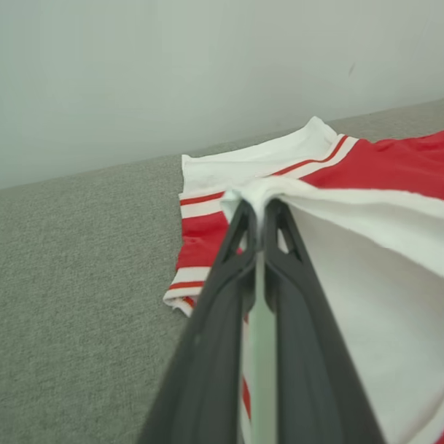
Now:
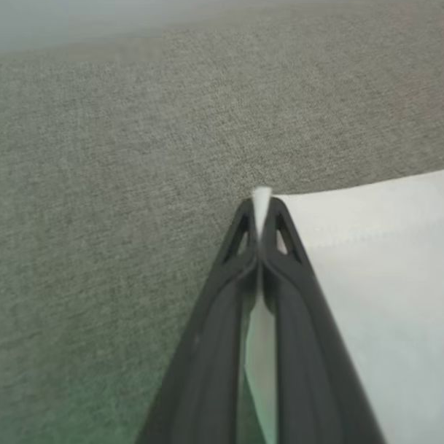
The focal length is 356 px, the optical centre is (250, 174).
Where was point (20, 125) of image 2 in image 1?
[163, 186]
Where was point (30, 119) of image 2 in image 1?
[167, 184]
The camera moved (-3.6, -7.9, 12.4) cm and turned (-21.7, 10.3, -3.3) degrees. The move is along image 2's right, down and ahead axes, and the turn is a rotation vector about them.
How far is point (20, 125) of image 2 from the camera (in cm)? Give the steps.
Same point in image 1: (163, 186)
Lens distortion: small
Corrected for the turn = (163, 186) rotated by (21.7, -10.3, 3.3) degrees = (85, 34)
Shift in y = 34 − 125 = -91 px
Pixels from centre = 34 − 174 = -140 px
Depth = (focal length × move down − pixels from centre × move ahead) ÷ shift = (356 × (-7.9) − (-140) × 12.4) ÷ (-91) = (-2812.4 − (-1736)) ÷ (-91) = -1076.4 ÷ (-91) = 11.8 cm
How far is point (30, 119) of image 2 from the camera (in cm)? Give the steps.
Same point in image 1: (167, 184)
Lens distortion: small
Corrected for the turn = (167, 184) rotated by (21.7, -10.3, 3.3) degrees = (90, 32)
Shift in y = 32 − 119 = -87 px
Pixels from centre = 32 − 174 = -142 px
Depth = (focal length × move down − pixels from centre × move ahead) ÷ shift = (356 × (-7.9) − (-142) × 12.4) ÷ (-87) = (-2812.4 − (-1760.8)) ÷ (-87) = -1051.6 ÷ (-87) = 12.1 cm
